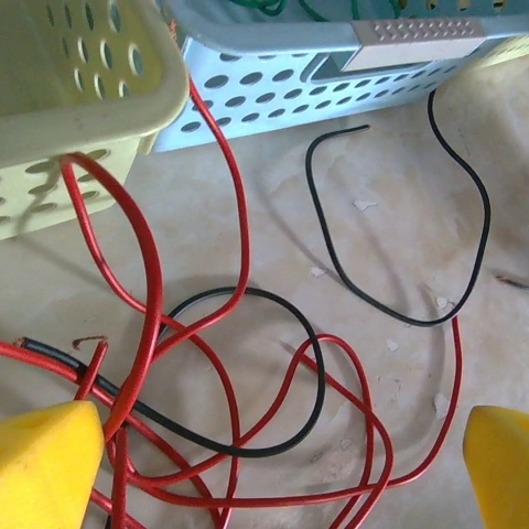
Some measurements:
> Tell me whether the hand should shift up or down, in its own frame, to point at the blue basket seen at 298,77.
It's up in the gripper's frame.
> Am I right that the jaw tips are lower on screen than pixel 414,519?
No.
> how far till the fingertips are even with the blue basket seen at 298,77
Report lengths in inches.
4.7 inches more.
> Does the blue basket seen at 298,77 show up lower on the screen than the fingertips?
No.
